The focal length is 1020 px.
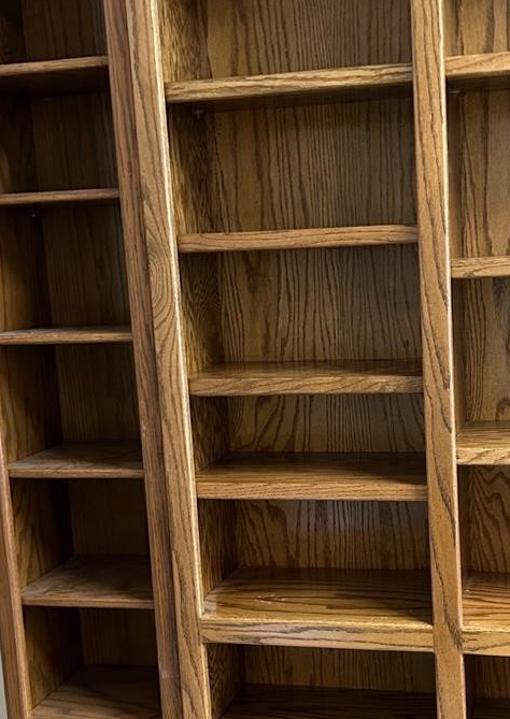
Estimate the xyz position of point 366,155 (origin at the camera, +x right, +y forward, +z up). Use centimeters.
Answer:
(22, 201, 40)

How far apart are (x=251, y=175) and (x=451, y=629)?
3.17ft

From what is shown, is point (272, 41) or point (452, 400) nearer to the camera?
point (452, 400)

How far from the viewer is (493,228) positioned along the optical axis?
194 centimetres

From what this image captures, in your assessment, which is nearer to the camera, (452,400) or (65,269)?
(452,400)

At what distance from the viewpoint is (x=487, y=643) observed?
1738 millimetres

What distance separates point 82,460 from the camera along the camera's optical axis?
2058 millimetres

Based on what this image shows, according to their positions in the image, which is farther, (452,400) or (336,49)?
(336,49)

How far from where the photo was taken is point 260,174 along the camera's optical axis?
2.07 m

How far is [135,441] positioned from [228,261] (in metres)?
0.45

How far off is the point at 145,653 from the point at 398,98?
133 centimetres

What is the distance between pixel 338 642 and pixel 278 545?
0.37 meters

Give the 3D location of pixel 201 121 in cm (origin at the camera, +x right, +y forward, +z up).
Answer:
(-10, 207, 47)

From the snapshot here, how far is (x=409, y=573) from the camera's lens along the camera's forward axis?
2.05m

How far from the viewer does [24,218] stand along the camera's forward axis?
221cm

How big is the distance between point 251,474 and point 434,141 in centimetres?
69

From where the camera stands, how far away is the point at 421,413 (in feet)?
6.67

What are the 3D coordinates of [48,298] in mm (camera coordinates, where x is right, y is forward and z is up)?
(-443, 2278, 131)

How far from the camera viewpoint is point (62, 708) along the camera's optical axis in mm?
2113

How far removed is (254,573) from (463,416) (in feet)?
1.81

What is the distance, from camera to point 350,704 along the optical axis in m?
2.07
